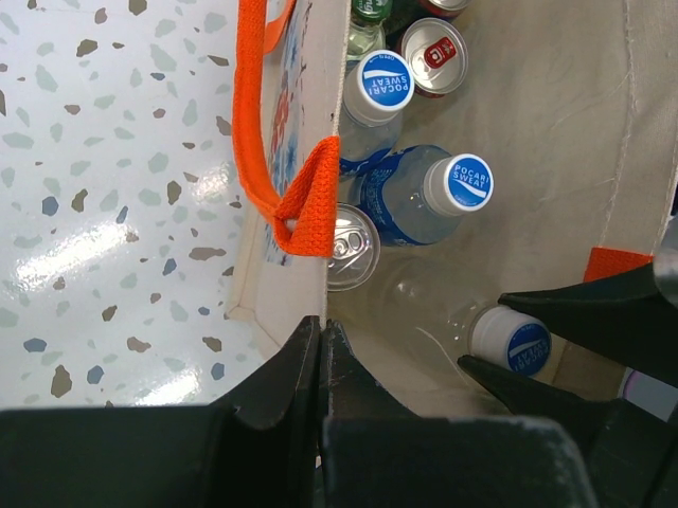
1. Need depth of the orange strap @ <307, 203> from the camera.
The orange strap @ <307, 203> sits about 0.136 m away.
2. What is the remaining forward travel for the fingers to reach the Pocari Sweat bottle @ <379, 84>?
0.111 m in the pointing direction.
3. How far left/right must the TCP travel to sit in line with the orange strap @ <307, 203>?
About 0.004 m left.
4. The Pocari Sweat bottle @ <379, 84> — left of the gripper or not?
no
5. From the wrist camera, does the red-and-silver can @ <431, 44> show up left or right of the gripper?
Pretty sure it's right.
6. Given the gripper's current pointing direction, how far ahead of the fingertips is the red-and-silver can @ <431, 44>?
Looks like 0.217 m.
